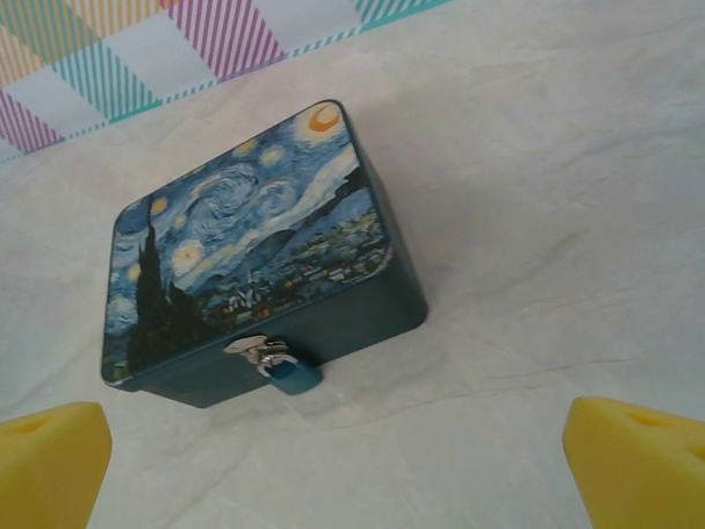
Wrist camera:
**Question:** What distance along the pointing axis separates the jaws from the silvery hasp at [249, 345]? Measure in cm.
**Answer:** 11.8

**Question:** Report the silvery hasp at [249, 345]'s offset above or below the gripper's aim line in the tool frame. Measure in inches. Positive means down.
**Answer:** 2.8

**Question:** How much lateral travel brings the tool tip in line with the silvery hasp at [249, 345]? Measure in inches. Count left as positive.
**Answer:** 1.6

